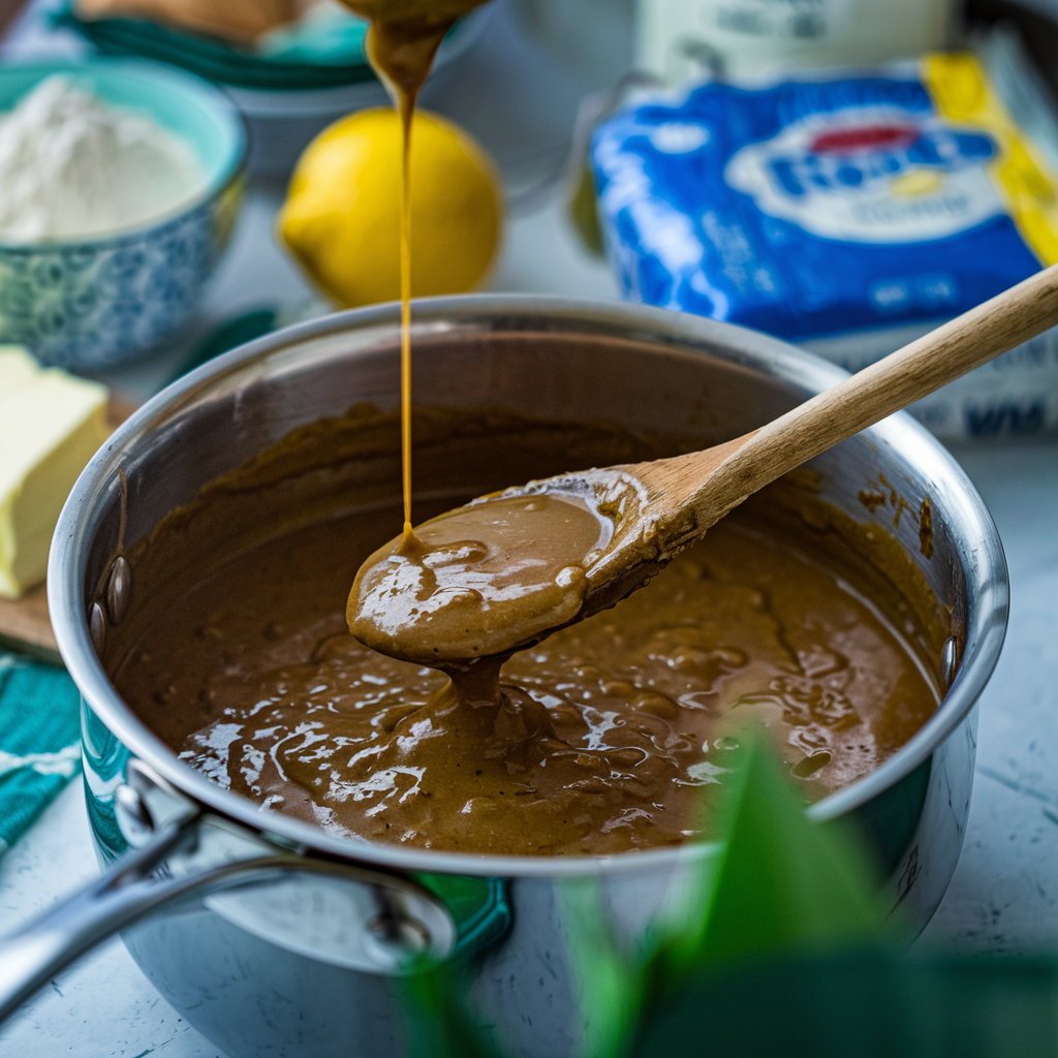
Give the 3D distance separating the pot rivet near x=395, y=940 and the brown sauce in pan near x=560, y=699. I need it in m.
Between the pot rivet near x=395, y=940 and the brown sauce in pan near x=560, y=699, the distance is 0.131 m.
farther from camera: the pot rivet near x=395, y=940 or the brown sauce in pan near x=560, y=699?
For the pot rivet near x=395, y=940 versus the brown sauce in pan near x=560, y=699, the deeper object is the brown sauce in pan.
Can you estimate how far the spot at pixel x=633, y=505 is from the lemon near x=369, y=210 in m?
In the real scene, the lemon near x=369, y=210 and the spot at pixel x=633, y=505 are separated by 0.192 m, point to point.
